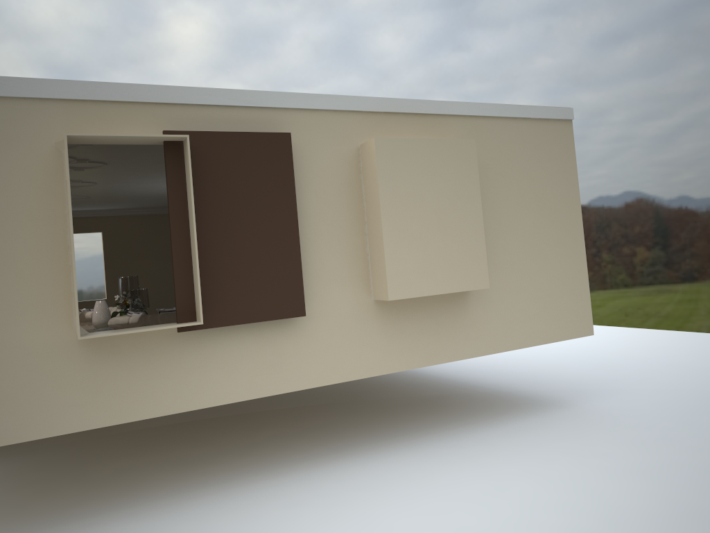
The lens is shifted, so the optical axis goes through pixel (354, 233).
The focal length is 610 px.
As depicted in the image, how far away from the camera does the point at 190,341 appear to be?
4.58 metres

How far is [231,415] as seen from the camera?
24.1 feet

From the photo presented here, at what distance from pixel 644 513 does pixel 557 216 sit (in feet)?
10.5

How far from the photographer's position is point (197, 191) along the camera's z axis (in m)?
4.56

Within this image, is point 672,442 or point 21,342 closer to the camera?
point 21,342

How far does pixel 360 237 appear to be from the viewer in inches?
208

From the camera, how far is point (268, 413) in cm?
725

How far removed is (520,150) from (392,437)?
10.2 feet

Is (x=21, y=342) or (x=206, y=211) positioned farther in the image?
(x=206, y=211)

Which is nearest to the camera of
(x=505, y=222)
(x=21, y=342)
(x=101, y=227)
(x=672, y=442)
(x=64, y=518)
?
(x=21, y=342)

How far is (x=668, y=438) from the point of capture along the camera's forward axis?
5173mm

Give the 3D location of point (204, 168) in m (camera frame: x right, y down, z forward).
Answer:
(-1.13, -0.48, 4.60)

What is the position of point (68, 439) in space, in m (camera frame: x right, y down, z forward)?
(-3.20, 2.30, 6.86)

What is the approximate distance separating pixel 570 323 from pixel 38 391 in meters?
4.87

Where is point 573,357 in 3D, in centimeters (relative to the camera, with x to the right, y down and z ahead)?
(324, 184, 909)

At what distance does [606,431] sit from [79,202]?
9112 millimetres

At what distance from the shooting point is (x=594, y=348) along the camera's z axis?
969 cm

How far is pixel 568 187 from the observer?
6.45 meters

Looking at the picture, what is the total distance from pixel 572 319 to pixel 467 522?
3025 mm

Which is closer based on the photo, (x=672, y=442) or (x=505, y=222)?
(x=672, y=442)

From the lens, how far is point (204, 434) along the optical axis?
21.7 feet

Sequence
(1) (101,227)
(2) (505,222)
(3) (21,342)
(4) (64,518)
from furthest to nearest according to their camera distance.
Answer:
(1) (101,227) > (2) (505,222) > (4) (64,518) > (3) (21,342)

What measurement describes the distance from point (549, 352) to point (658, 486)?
562cm
